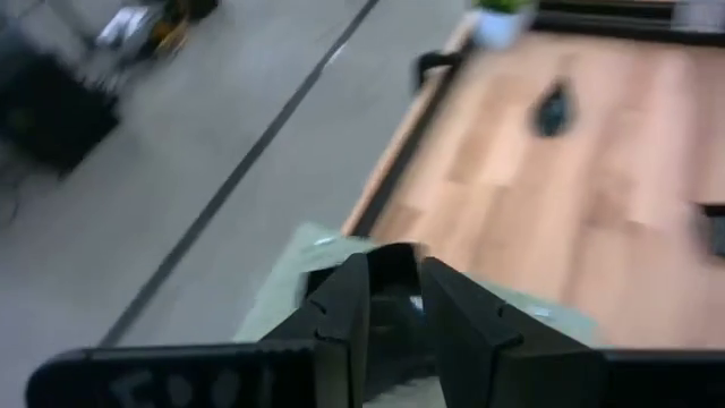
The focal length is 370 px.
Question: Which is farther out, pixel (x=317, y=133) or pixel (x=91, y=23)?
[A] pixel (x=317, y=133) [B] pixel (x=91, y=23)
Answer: B

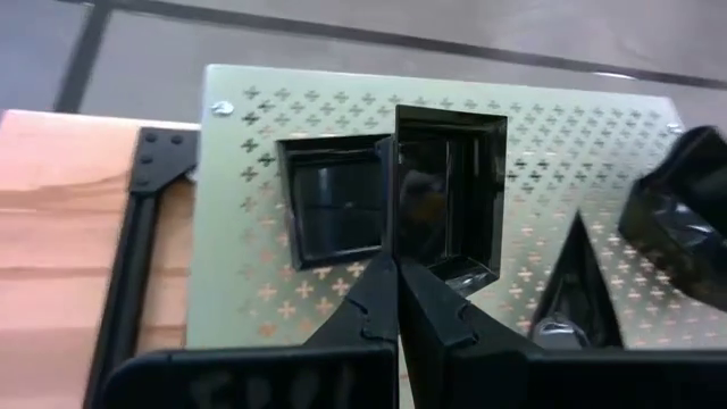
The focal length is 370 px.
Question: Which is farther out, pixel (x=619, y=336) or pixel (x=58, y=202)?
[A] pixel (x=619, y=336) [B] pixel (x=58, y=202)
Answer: B

